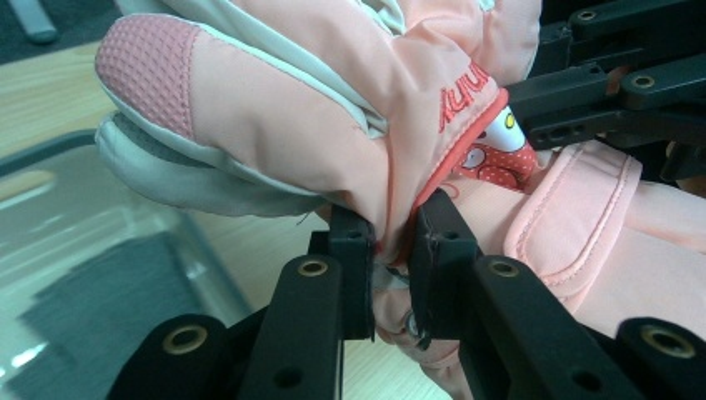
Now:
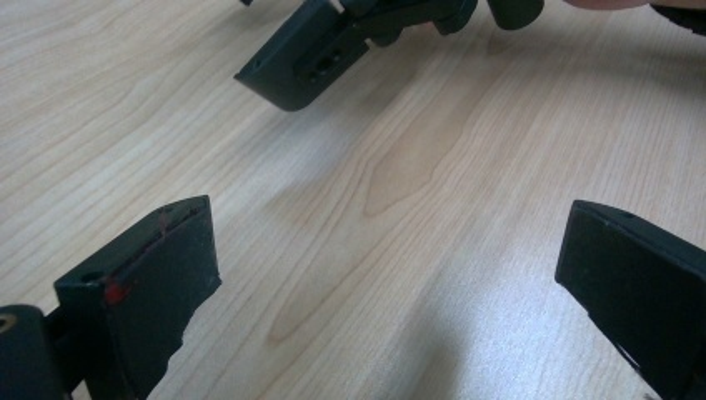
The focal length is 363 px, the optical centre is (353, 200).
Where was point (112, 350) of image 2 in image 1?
on the gripper
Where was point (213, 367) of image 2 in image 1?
out of view
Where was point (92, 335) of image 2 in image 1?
on the gripper
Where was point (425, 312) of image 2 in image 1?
out of view
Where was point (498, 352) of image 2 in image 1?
out of view
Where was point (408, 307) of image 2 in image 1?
out of view
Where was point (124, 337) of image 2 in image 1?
on the gripper
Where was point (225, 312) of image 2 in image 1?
out of view
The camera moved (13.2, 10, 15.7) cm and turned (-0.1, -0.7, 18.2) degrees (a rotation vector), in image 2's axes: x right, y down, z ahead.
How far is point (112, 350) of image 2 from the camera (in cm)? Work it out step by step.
Same point in image 1: it moves with the camera, so can't triangulate
Depth ≈ 5.7 cm
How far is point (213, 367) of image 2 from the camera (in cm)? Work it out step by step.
Same point in image 1: out of view, so can't triangulate
Depth ≈ 11.5 cm
